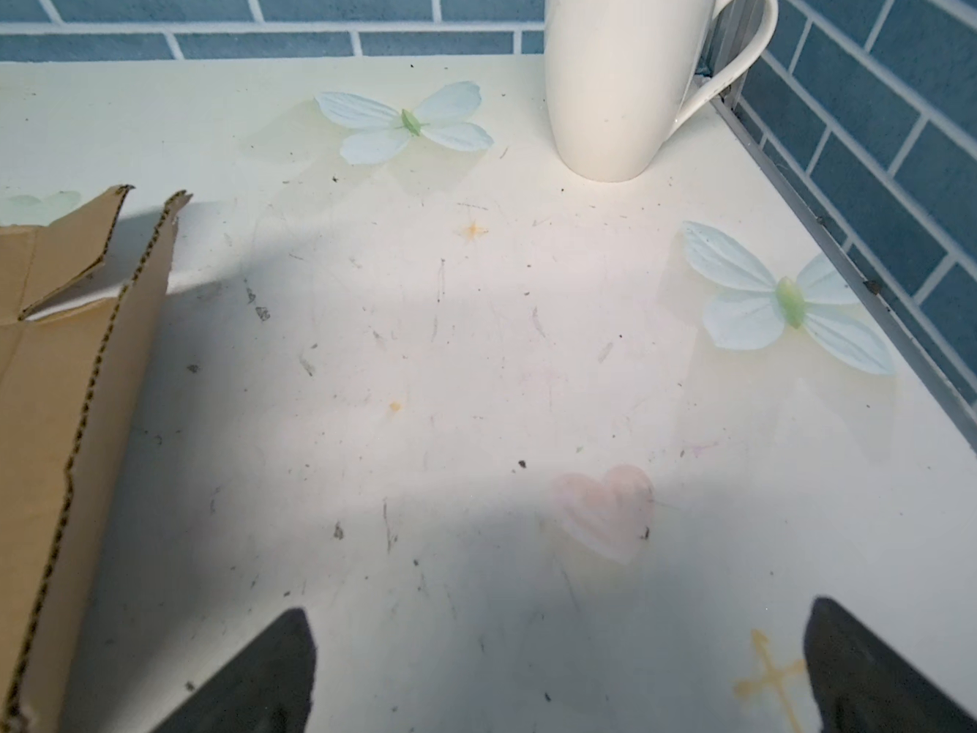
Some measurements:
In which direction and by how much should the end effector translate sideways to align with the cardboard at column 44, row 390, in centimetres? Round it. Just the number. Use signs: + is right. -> -19
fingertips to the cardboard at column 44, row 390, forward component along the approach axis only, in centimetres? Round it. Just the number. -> 9
